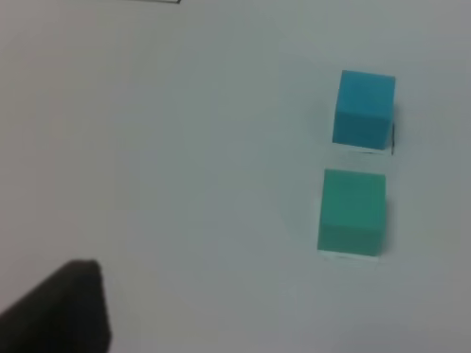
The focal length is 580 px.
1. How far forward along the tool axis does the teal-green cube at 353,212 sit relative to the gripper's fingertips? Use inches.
8.4 inches.
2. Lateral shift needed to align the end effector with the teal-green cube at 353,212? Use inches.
Right: 2.0 inches.
